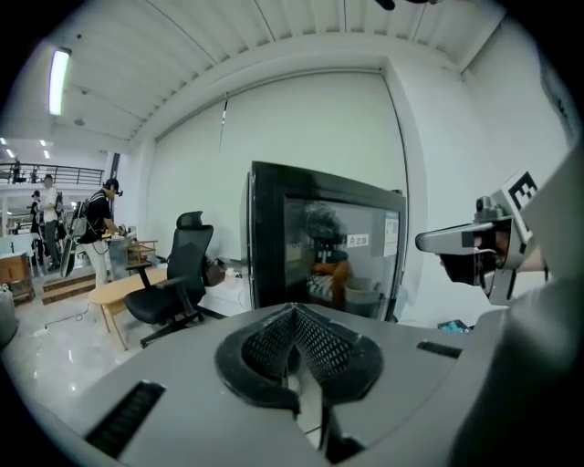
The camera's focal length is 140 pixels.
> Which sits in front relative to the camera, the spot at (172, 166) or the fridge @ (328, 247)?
the fridge @ (328, 247)
